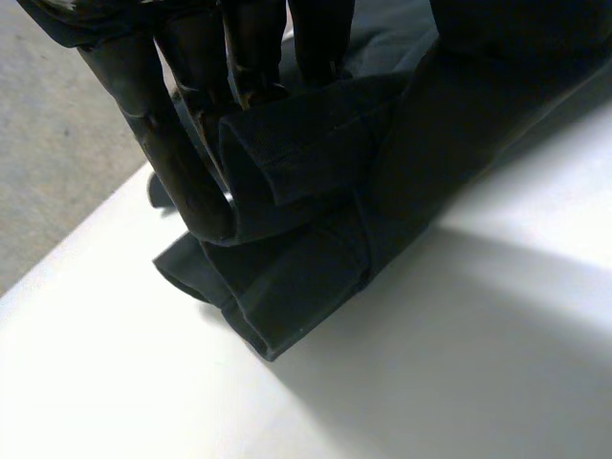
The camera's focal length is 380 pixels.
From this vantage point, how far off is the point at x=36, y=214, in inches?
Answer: Approximately 20.9 inches.
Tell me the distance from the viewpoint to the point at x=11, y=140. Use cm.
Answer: It's roughly 49.6 centimetres from the lens.
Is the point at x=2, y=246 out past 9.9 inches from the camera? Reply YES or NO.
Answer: YES
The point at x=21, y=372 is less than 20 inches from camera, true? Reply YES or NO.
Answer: YES
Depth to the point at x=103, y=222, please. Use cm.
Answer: The camera is 47.7 centimetres from the point at x=103, y=222.
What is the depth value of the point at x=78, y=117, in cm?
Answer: Approximately 52.7 centimetres.
